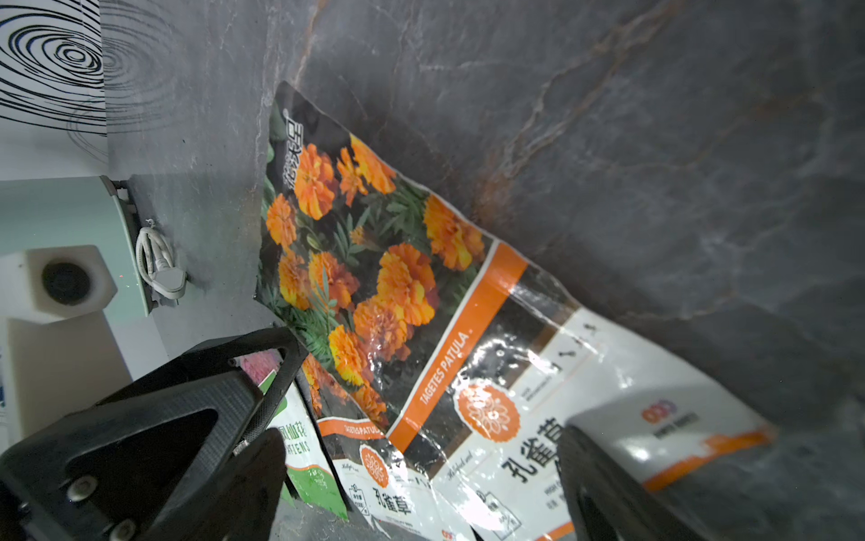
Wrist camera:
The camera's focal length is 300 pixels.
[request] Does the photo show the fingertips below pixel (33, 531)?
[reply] no
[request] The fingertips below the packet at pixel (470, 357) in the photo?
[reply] yes
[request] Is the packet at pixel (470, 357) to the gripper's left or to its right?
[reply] right
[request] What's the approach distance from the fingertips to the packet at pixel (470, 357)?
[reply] roughly 0.6in
